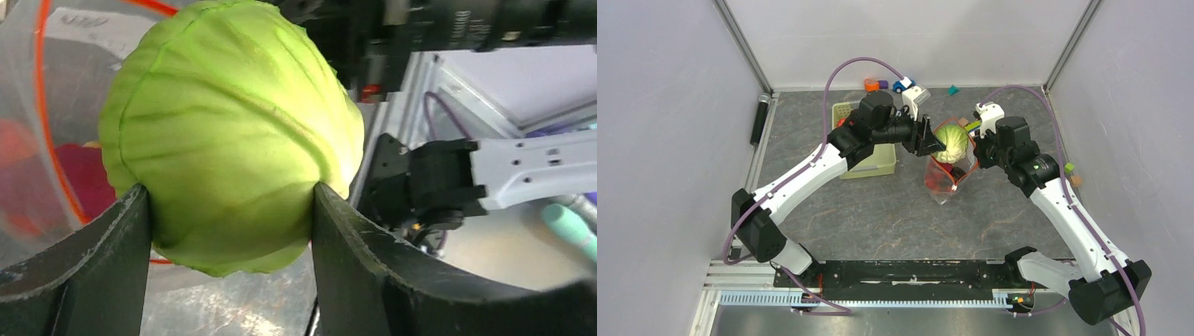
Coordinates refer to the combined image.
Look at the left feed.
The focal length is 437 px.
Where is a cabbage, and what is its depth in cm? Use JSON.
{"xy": [232, 135], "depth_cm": 12.7}
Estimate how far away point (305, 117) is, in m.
0.132
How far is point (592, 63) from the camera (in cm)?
64.1
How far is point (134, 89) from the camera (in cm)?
13.6
